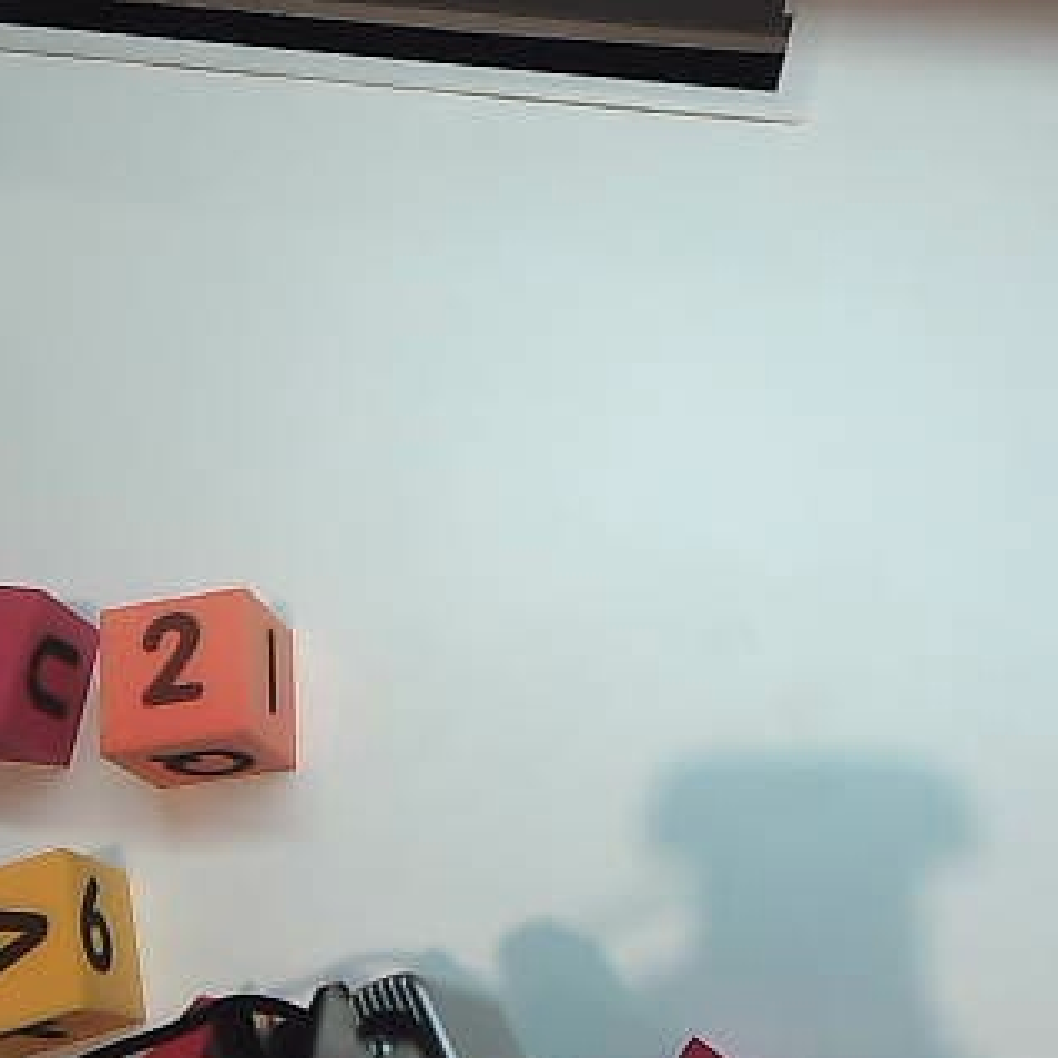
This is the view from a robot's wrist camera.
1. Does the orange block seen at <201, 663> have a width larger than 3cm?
Yes.
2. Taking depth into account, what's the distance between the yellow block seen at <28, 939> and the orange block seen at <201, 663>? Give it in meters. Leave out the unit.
0.099
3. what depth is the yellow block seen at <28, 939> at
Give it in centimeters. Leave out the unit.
47.0
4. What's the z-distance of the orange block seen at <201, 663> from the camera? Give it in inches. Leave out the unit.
19.5
